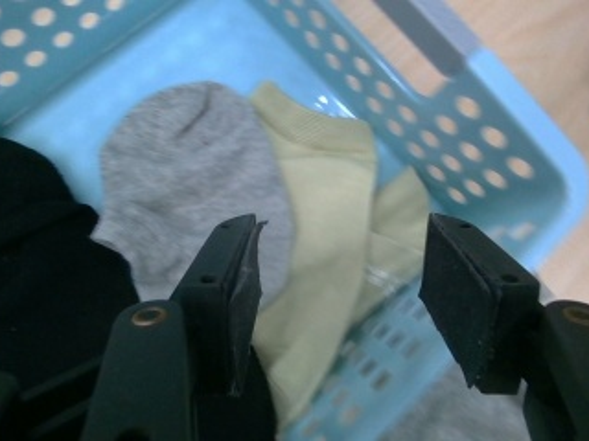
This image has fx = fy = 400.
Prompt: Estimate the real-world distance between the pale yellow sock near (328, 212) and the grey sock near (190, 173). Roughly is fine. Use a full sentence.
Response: The Euclidean distance from the pale yellow sock near (328, 212) to the grey sock near (190, 173) measures 7 centimetres.

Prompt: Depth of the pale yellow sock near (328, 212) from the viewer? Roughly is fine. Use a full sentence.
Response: From the look of it, the pale yellow sock near (328, 212) is 19 centimetres from the camera.

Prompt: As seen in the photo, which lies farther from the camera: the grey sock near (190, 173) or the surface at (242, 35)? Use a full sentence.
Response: Looking at the grey sock near (190, 173) and the surface at (242, 35), the one further back is the surface at (242, 35).

